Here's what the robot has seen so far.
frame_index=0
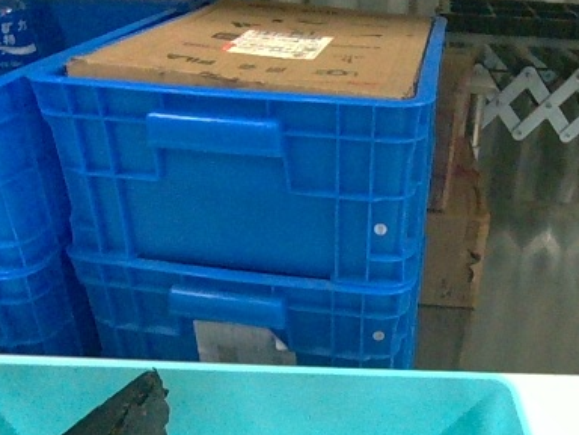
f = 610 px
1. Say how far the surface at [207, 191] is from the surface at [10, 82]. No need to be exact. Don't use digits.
One hundred sixty-five millimetres.
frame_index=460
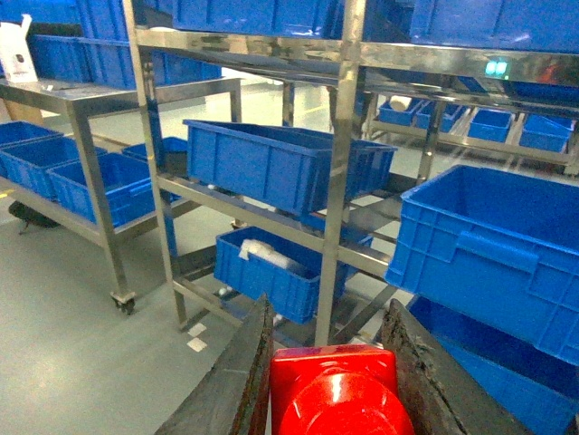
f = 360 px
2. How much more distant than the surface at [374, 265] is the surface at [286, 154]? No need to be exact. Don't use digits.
One hundred thirty-seven millimetres.
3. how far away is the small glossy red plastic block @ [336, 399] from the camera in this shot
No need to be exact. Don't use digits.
Seventy-three millimetres.
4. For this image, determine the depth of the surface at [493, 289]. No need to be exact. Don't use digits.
Five hundred fifty-three millimetres.
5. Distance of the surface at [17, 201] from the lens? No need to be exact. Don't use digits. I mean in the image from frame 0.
Five hundred twenty-four millimetres.
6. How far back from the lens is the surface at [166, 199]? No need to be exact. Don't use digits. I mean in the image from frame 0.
Five hundred eighteen millimetres.
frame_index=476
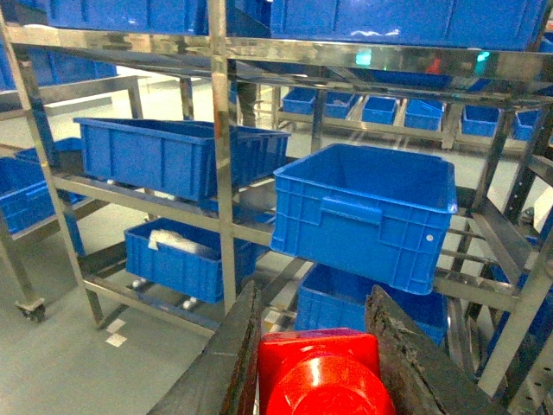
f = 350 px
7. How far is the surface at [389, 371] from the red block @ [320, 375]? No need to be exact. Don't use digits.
Nineteen millimetres.
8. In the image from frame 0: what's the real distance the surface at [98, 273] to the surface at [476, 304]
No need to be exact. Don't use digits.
Six hundred forty-five millimetres.
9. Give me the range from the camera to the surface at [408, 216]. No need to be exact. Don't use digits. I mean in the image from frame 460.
Six hundred millimetres.
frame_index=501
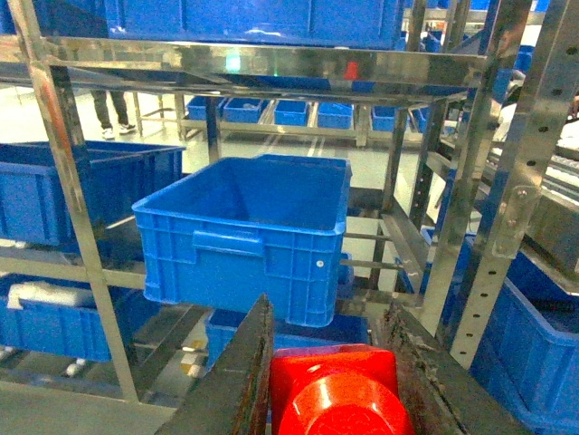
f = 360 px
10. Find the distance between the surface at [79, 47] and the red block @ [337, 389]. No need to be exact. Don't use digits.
Six hundred twenty-eight millimetres.
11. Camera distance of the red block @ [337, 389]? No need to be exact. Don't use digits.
Seventy-two millimetres.
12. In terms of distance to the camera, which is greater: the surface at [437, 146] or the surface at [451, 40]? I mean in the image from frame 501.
The surface at [437, 146].
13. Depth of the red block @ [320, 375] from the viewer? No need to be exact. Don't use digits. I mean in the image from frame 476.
Seventy-two millimetres.
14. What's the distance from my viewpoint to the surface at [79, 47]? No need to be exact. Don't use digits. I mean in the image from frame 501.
Five hundred twenty-six millimetres.
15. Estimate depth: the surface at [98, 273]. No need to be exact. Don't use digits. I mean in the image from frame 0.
Five hundred sixty-six millimetres.
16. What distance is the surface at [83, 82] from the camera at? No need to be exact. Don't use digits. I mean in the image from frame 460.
One thousand five hundred twenty-six millimetres.
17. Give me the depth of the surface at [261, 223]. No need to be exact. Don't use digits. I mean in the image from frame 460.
Nine hundred forty millimetres.
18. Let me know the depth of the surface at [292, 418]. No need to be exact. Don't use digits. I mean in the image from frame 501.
Seventy-one millimetres.
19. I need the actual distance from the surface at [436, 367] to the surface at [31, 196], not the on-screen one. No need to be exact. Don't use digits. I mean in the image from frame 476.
One thousand six hundred twenty-five millimetres.
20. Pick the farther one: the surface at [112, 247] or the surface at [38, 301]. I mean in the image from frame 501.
The surface at [38, 301].
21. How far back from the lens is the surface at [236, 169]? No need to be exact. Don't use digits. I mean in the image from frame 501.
Eight hundred ninety millimetres.
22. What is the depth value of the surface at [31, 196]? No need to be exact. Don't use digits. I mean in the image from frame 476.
One thousand three hundred forty-five millimetres.
